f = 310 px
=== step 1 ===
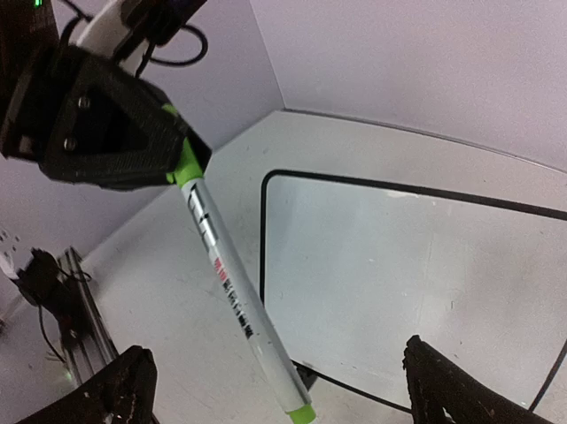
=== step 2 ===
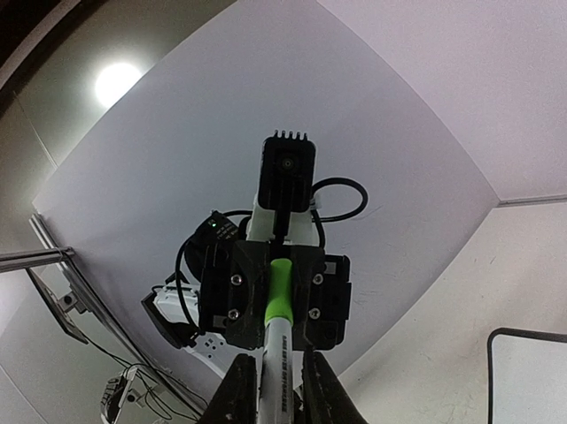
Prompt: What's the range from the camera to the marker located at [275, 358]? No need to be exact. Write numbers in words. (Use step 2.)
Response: Eighty-nine millimetres.

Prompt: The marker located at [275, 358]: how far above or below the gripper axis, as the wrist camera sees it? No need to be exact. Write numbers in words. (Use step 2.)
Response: Up seven millimetres.

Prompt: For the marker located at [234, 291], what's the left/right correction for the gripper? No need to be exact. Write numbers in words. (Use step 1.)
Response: Left seventeen millimetres.

